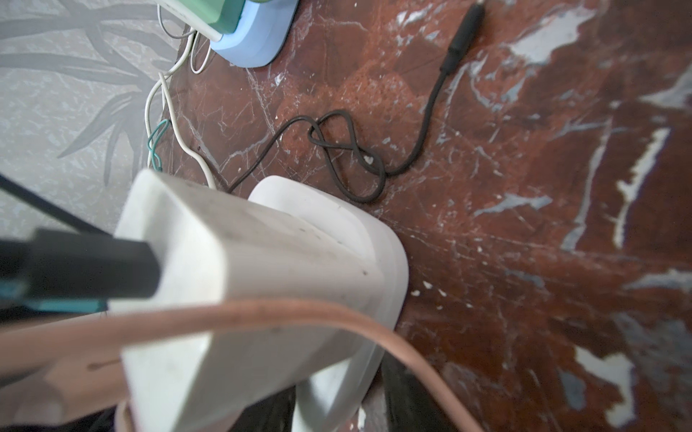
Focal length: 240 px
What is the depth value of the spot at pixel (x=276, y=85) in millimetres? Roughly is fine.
Roughly 201 millimeters from the viewpoint.
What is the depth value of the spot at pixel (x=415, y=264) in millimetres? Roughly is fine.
Roughly 104 millimeters from the viewpoint.
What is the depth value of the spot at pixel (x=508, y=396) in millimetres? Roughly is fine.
Roughly 78 millimeters from the viewpoint.
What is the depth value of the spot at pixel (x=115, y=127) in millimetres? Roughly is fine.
Roughly 469 millimeters from the viewpoint.
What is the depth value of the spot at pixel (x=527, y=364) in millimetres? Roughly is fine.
Roughly 76 millimeters from the viewpoint.
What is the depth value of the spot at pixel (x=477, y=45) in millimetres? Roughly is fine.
Roughly 102 millimeters from the viewpoint.
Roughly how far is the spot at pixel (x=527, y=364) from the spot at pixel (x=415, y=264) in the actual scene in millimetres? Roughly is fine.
Estimated: 45 millimeters.
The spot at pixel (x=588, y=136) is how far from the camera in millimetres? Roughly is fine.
About 76 millimeters.
